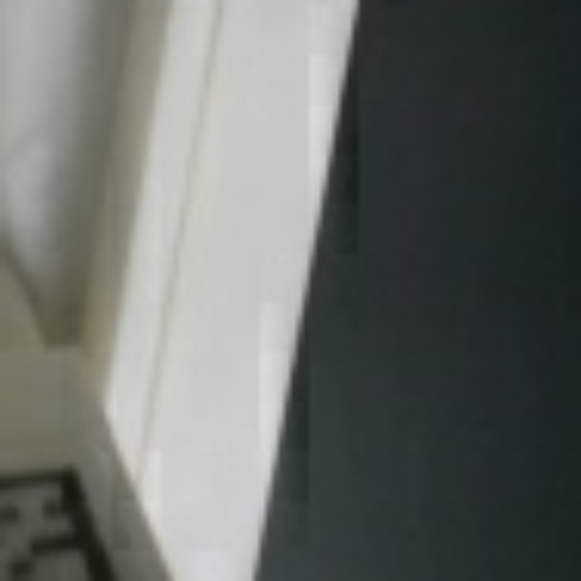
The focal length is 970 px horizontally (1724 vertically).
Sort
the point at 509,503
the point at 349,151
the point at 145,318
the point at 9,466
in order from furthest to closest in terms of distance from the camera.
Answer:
the point at 509,503, the point at 349,151, the point at 145,318, the point at 9,466

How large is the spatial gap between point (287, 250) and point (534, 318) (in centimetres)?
7.2

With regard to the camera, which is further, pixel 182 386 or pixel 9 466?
pixel 182 386

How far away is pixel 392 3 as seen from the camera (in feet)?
0.588

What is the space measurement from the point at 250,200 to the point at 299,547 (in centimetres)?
5.8

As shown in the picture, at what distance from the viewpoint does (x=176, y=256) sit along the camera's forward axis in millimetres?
141

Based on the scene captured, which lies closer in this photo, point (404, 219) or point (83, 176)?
point (83, 176)

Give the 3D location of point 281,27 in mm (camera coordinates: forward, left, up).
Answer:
(142, 1, 21)

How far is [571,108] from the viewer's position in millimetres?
196

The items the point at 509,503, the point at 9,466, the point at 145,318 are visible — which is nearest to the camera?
the point at 9,466

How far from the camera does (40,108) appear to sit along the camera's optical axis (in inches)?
6.15

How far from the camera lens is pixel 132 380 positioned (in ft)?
0.465

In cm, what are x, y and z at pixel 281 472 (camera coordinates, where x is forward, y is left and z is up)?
(18.6, 0.2, -1.9)

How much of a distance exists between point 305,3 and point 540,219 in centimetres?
7.4

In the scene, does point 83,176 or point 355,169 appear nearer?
point 83,176

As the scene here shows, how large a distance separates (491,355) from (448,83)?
0.108 feet

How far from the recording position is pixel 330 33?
144 millimetres

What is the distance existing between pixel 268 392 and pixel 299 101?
25 millimetres

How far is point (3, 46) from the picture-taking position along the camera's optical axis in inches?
6.01

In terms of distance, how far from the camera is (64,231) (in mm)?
161

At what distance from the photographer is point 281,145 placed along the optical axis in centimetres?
14.4

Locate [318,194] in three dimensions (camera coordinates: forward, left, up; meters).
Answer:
(0.148, -0.004, 0.008)
